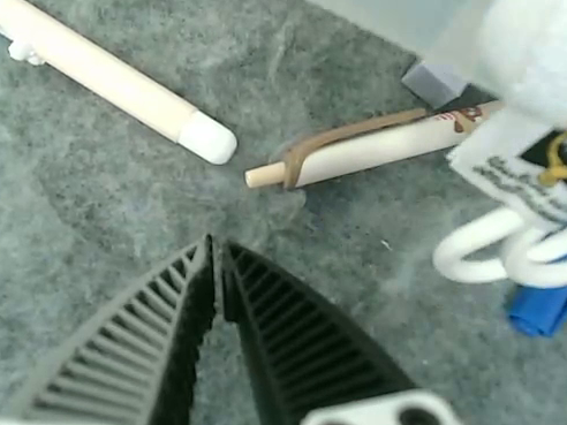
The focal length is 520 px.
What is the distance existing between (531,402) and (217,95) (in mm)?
148

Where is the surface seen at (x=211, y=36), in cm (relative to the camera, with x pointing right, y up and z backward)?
(-2.6, 6.4, -18.7)

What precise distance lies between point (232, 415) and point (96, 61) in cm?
12.5

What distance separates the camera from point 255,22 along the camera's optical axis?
0.189 meters

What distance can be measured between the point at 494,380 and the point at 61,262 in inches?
5.85

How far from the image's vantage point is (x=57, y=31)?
17.4cm

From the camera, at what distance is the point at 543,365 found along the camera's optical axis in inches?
6.96

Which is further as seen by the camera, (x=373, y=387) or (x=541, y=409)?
(x=541, y=409)

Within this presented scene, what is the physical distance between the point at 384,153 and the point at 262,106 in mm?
47

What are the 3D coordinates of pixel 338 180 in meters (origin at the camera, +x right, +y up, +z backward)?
(0.019, 0.011, -0.181)

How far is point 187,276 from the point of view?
0.375 ft

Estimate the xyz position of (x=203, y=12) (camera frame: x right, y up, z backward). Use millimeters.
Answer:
(-29, 73, -188)

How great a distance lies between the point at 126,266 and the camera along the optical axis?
17.4cm

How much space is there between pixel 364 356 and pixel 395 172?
10.2 centimetres

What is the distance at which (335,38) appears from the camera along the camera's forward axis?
191mm

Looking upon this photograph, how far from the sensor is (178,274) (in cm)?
11.5

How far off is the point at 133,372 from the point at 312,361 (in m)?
0.031

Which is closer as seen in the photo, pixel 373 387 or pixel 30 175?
pixel 373 387

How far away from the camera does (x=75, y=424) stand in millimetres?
76

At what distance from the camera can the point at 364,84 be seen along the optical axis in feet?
0.621

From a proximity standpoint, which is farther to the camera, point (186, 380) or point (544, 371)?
point (544, 371)
